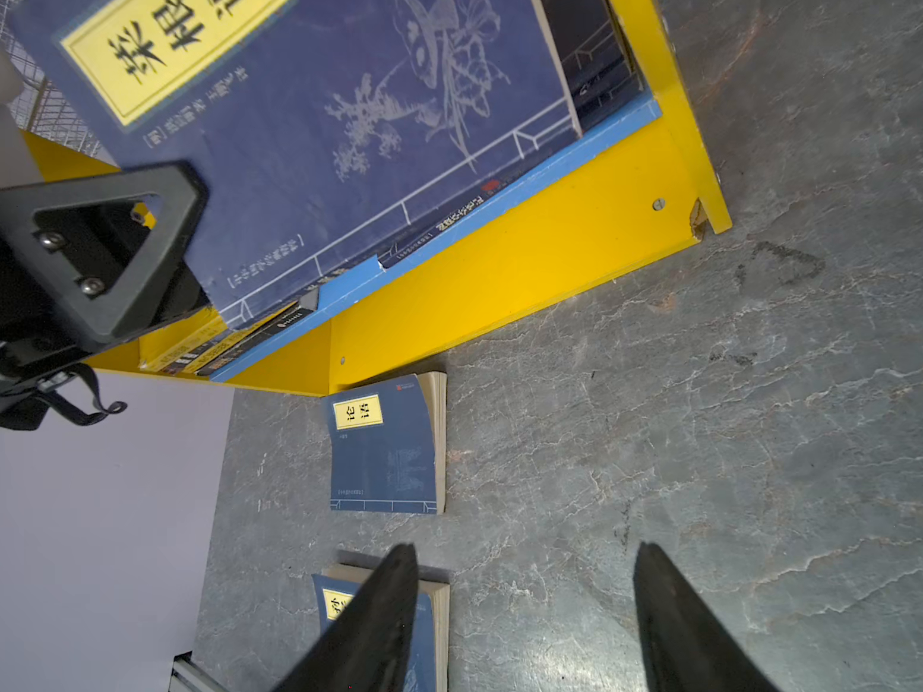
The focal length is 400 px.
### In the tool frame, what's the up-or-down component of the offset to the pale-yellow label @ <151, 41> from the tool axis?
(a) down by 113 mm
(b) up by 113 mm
(b)

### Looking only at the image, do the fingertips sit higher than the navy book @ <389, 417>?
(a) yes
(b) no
(b)

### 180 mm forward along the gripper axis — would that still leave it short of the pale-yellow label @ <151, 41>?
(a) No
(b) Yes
(a)

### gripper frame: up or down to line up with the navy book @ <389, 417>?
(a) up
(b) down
(b)

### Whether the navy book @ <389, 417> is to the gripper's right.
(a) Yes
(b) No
(b)

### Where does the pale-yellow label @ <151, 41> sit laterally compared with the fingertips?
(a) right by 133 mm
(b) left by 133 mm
(b)

